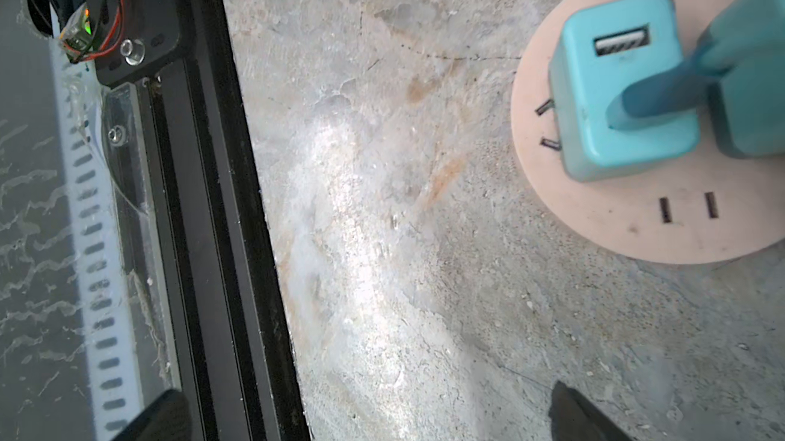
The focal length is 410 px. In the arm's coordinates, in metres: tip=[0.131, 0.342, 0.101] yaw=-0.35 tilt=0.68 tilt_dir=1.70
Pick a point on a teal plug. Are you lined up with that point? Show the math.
Teal plug: at (620, 46)
Going straight down, the gripper lands at: (434, 324)
Gap right in the picture ≈ 0.064 m
Gap up in the picture ≈ 0.085 m
Picture right, in the arm's axes = (cos(yaw), sin(yaw)) = (cos(-0.35), sin(-0.35)) = (0.939, -0.343)
Picture up, in the arm's axes = (-sin(yaw), cos(yaw)) = (0.343, 0.939)
Move = gap right × picture right + gap up × picture up = 0.064 × (0.939, -0.343) + 0.085 × (0.343, 0.939) = (0.089, 0.058) m
New position = tip + move = (0.131, 0.342) + (0.089, 0.058) = (0.220, 0.400) m
Length of the move = √(0.089² + 0.058²) = 0.106 m
Lined up (within 0.02 m)? 0.106 ≥ 0.02, so no
